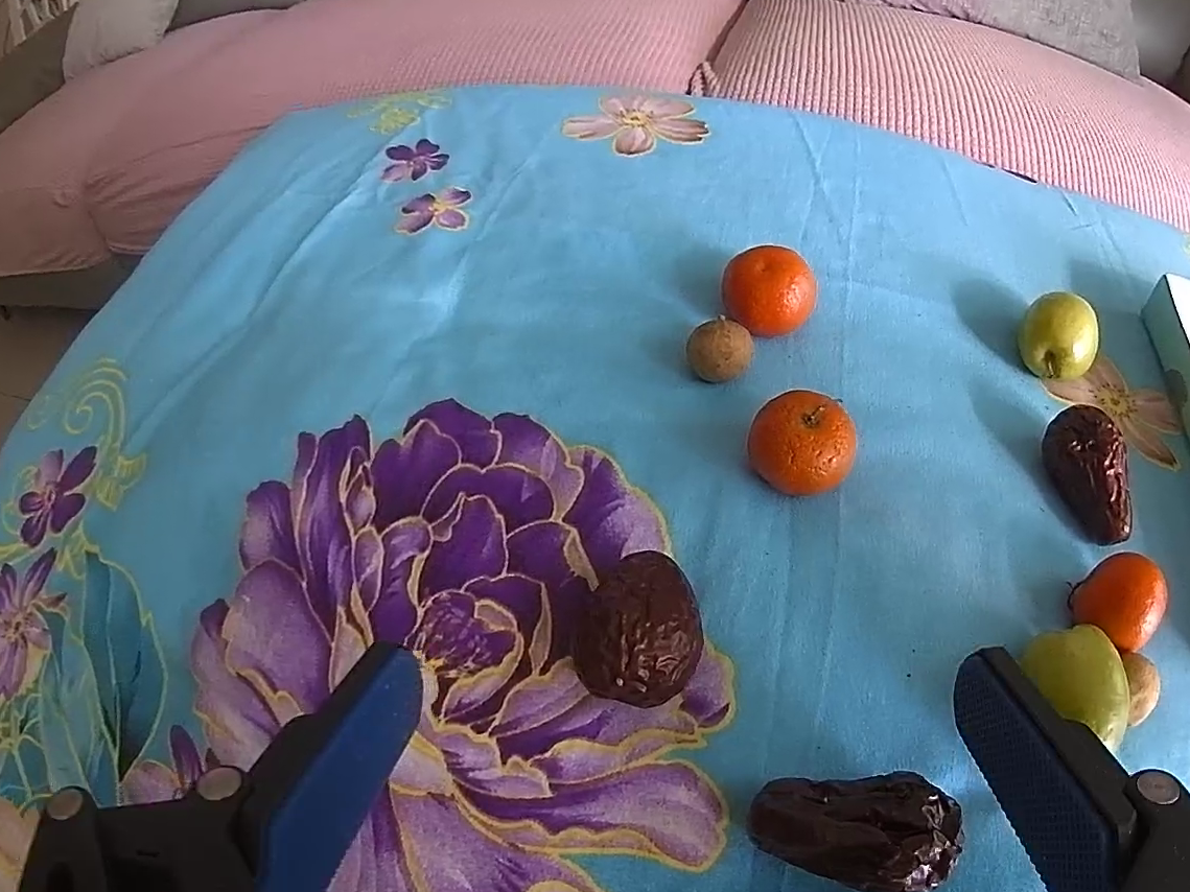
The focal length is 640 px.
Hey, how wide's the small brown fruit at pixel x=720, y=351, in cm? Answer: Approximately 2.5 centimeters
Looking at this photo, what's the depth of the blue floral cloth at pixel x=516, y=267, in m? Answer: Approximately 0.275 meters
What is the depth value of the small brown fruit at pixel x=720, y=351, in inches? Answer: Approximately 9.2 inches
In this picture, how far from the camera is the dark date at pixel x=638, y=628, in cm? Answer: Approximately 15.8 centimeters
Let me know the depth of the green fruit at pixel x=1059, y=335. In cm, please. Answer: Approximately 24.1 centimeters
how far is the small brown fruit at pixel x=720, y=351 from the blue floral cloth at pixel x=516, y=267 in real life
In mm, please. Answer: Approximately 109 millimeters
